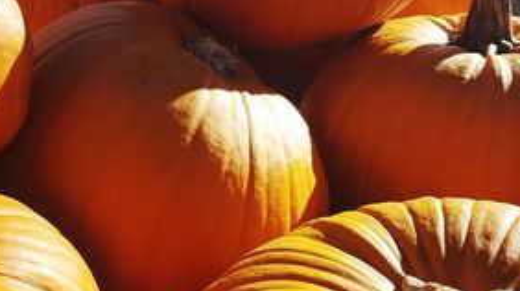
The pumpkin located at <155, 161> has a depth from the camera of 4.6 ft.
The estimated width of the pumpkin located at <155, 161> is 0.9 ft.
